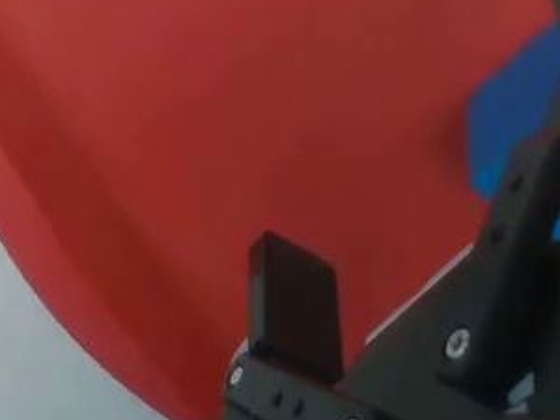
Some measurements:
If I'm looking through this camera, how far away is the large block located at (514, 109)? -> Around 33.8 cm.
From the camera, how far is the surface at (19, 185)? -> Around 38.5 cm.
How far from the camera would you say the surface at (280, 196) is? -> Around 40.8 cm.
